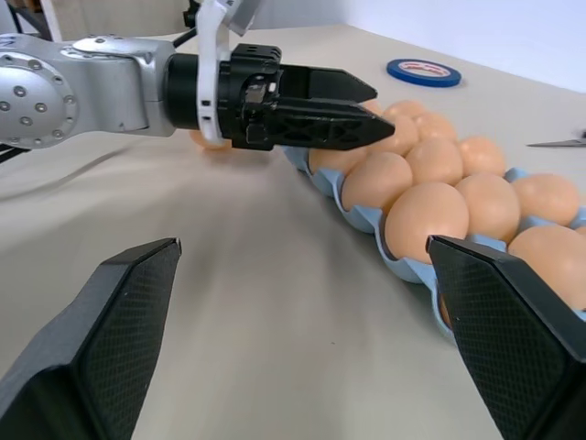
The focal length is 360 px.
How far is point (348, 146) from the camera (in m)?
0.227
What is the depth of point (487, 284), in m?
0.076
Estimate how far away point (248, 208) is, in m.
0.268
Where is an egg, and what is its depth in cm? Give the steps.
Position in the image: (432, 208)
Edges: (389, 249), (461, 194)
Span in the image = sqrt((461 - 389)^2 + (249 - 194)^2) = 91 px
Physical span ≈ 5.1 cm
Depth = focal length * physical span / span in the image = 360 * 5.1 / 91 = 20.2 cm
